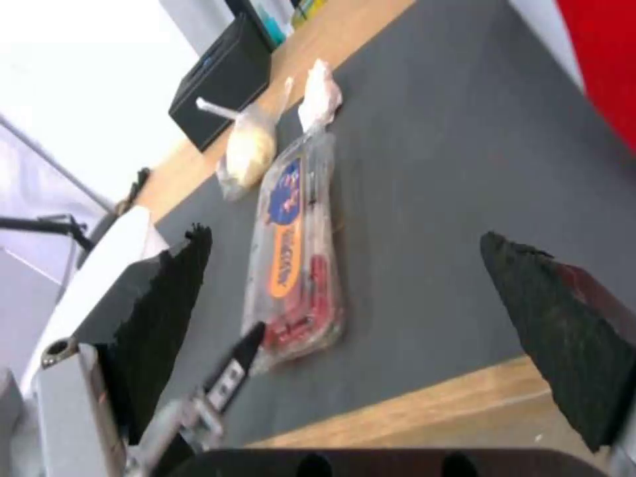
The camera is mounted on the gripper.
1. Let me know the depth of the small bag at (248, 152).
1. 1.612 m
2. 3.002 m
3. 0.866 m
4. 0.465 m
4. 0.465 m
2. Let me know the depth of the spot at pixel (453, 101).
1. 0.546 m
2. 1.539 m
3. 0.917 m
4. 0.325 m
4. 0.325 m
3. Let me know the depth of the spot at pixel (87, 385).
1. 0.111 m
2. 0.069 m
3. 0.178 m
2. 0.069 m
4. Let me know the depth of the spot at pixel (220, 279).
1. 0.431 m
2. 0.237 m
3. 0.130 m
1. 0.431 m
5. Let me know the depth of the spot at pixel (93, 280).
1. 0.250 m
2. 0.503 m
2. 0.503 m
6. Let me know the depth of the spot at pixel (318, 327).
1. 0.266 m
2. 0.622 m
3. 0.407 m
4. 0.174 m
1. 0.266 m
